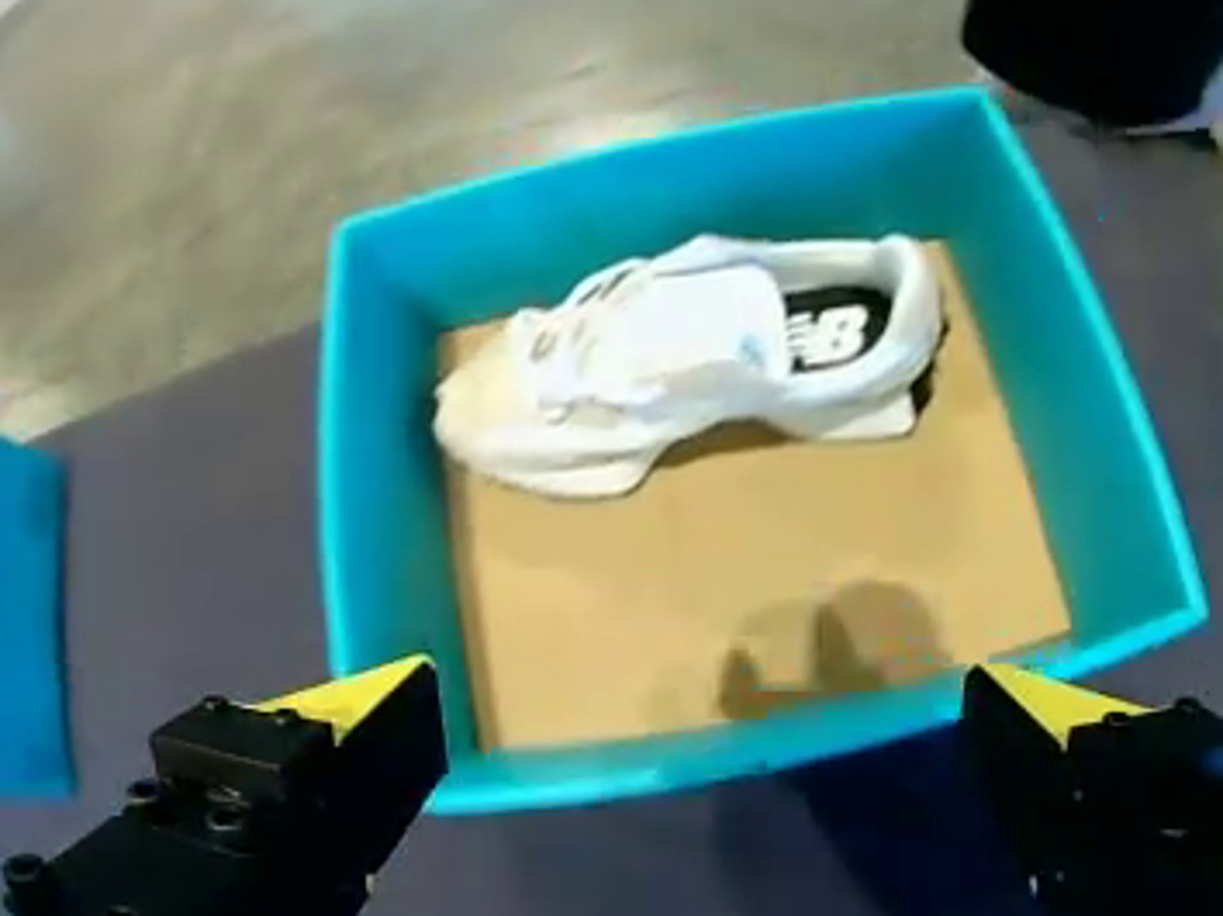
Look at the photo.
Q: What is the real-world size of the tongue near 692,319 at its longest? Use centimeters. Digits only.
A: 8.6
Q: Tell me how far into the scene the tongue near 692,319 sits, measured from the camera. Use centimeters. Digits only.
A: 36.2
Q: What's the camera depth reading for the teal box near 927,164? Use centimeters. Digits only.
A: 40.6
